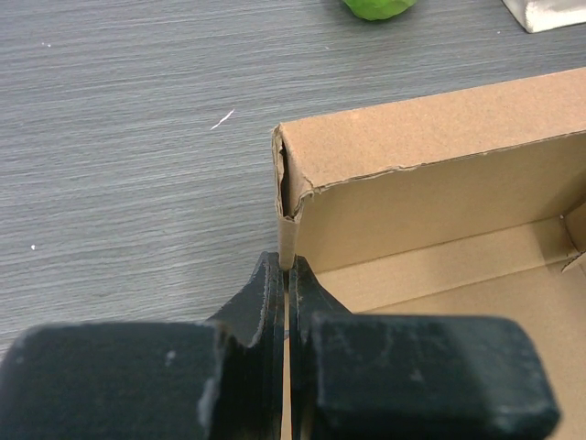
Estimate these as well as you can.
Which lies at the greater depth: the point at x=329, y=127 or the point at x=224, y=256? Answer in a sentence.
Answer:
The farther one is the point at x=224, y=256.
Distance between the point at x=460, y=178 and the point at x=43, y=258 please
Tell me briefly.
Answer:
approx 25.5 cm
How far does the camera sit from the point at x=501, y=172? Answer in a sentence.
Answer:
The depth is 16.4 cm.
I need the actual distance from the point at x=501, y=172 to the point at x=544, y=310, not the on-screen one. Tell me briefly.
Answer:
Roughly 11.3 cm.
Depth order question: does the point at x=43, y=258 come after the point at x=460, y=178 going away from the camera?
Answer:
yep
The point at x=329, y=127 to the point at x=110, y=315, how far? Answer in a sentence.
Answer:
They're about 18.5 cm apart.
